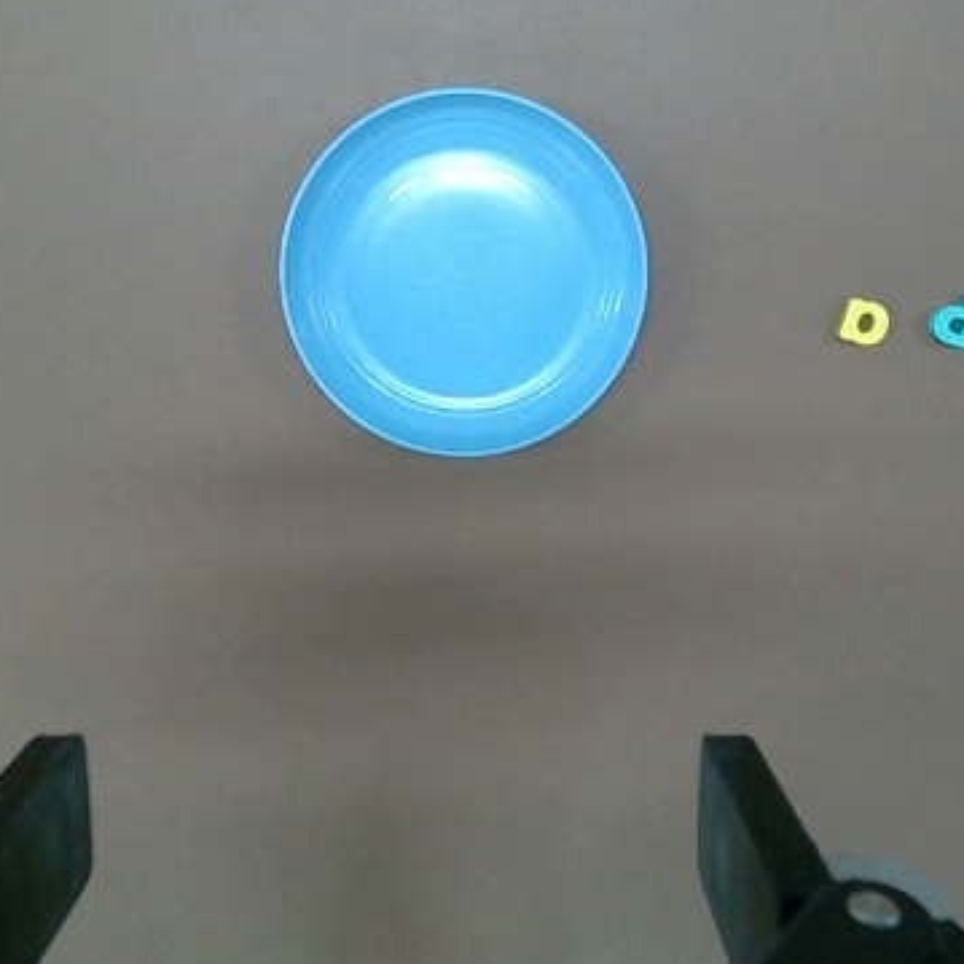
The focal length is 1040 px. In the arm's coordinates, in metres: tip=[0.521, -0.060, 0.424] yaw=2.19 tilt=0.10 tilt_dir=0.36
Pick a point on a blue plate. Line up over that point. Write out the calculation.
Blue plate: pixel (463, 245)
Where the gripper would land: (462, 340)
Offset right in the picture ≈ 0.001 m
Offset up in the picture ≈ 0.052 m
Picture right, in the arm's axes = (cos(yaw), sin(yaw)) = (cos(2.19), sin(2.19)) = (-0.580, 0.814)
Picture up, in the arm's axes = (-sin(yaw), cos(yaw)) = (-0.814, -0.580)
Move = offset right × picture right + offset up × picture up = 0.001 × (-0.580, 0.814) + 0.052 × (-0.814, -0.580) = (-0.043, -0.029) m
Target = tip + move = (0.521, -0.060) + (-0.043, -0.029) = (0.478, -0.089) m
Length of the move = √((-0.043)² + (-0.029)²) = 0.052 m
Lined up already (within 0.02 m)? 0.052 ≥ 0.02, so no
